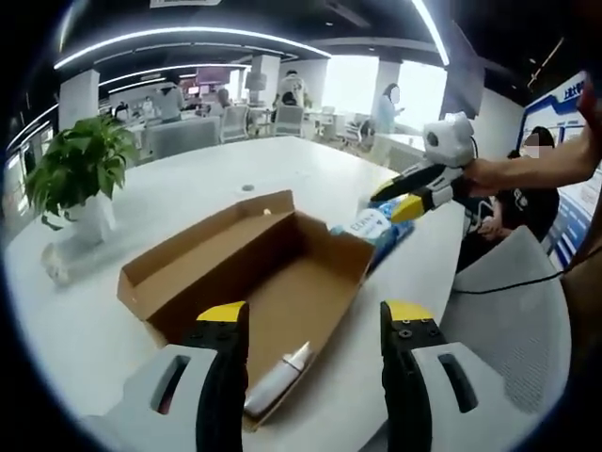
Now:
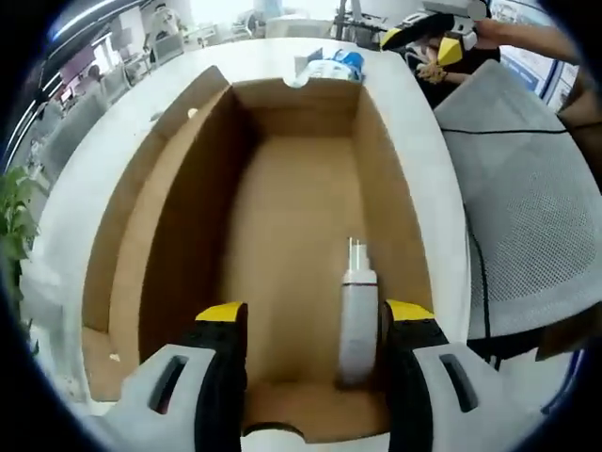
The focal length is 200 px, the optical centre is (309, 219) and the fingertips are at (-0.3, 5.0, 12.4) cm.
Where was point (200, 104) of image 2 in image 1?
[273, 210]
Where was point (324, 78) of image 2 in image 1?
[354, 235]
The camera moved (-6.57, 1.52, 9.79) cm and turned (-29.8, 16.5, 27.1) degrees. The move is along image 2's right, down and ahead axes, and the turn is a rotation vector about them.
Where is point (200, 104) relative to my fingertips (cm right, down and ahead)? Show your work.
In image 1: (273, 210)
Lens distortion: too large to triangulate
Depth ~ 19.5 cm
Right of the camera ~ -13.8 cm
Down from the camera ~ -14.6 cm
From the fingertips = (right, down, depth) - fingertips = (-13.8, -14.6, 19.5) - (-0.3, 5.0, 12.4) = (-13.5, -19.6, 7.1) cm
Between the fingers? no
